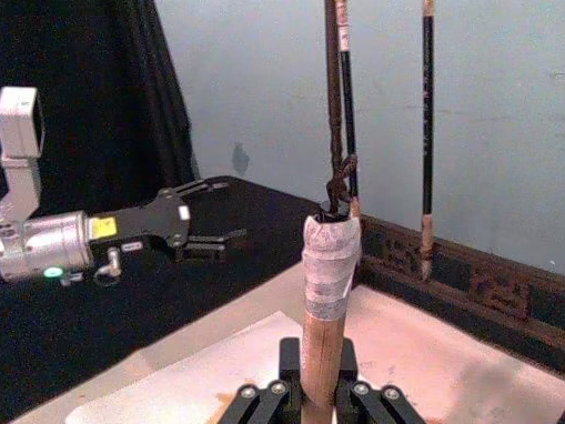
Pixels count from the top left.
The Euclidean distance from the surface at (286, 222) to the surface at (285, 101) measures 8.3 inches.
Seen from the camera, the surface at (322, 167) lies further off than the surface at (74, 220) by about 12.8 inches.
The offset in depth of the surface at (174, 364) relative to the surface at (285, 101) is -12.2 inches.
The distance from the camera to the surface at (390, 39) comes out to 21.6 inches.
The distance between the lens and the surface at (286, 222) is 28.2 inches.
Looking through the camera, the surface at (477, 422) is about 13.0 inches away.
